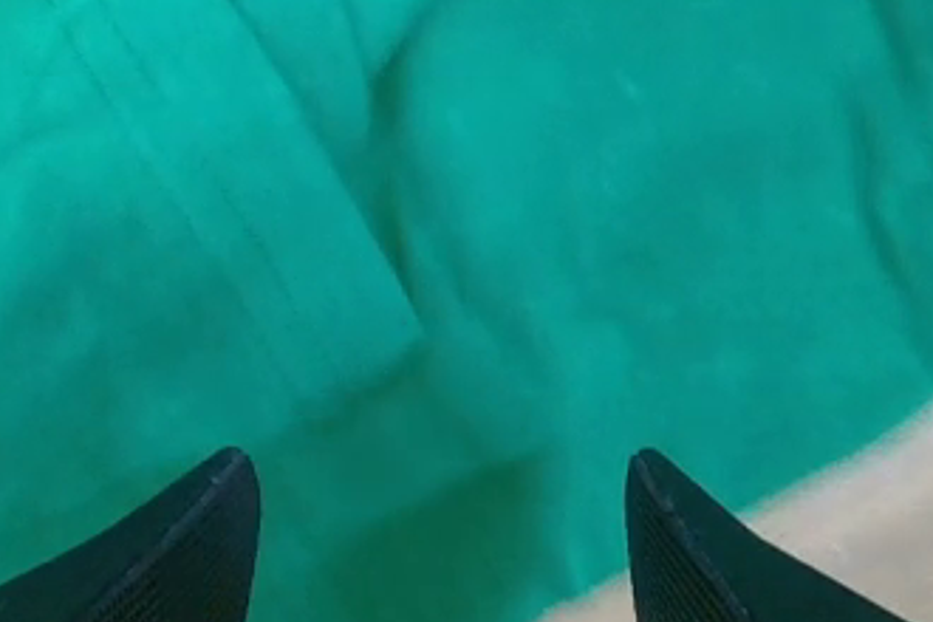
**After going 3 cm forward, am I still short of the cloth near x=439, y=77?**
yes

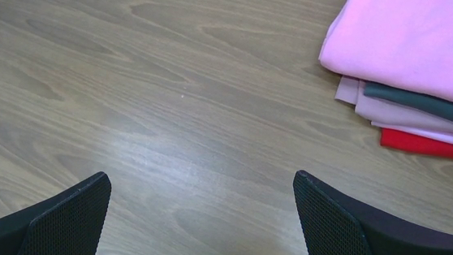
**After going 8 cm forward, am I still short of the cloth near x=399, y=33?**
yes

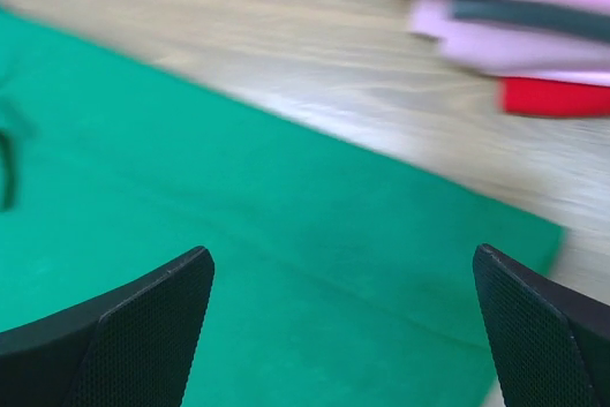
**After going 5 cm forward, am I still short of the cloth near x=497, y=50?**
yes

